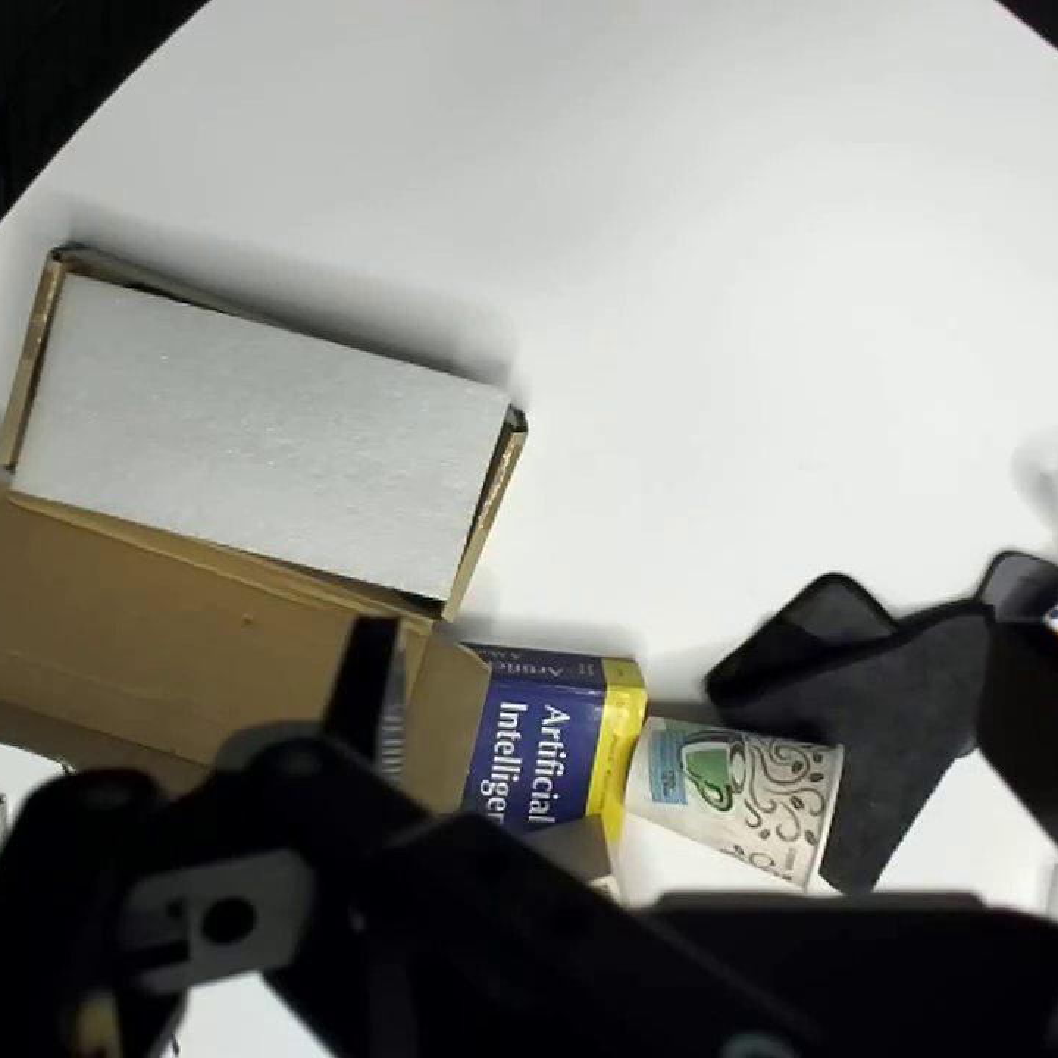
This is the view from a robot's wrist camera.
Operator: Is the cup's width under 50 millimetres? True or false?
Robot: false
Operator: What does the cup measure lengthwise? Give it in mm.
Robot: 118 millimetres
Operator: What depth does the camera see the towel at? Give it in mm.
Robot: 653 millimetres
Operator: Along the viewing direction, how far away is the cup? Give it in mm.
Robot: 612 millimetres
